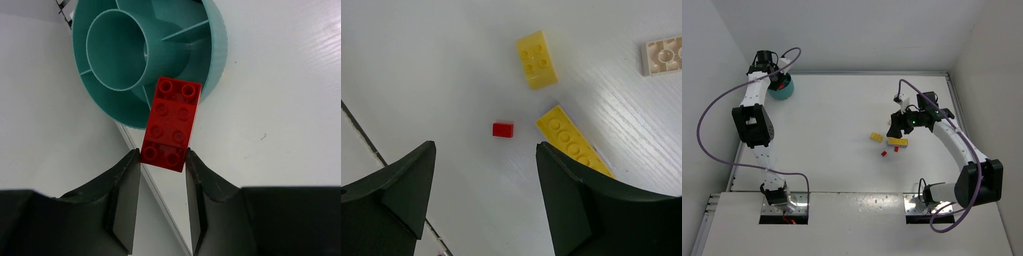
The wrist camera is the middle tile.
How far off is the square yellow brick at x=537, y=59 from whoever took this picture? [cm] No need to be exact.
27 cm
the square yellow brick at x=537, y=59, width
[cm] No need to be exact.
3 cm
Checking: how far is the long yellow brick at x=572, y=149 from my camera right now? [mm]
250 mm
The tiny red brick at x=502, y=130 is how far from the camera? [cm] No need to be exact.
30 cm
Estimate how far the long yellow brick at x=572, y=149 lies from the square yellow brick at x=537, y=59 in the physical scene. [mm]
103 mm
